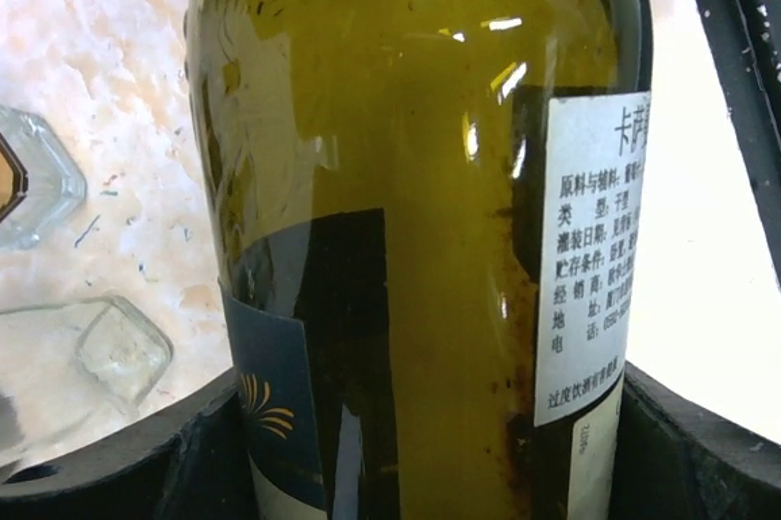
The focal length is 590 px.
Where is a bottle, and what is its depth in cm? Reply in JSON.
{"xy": [419, 100], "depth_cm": 6.9}
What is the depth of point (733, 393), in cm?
26.6
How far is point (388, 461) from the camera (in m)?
0.083
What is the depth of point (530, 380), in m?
0.082
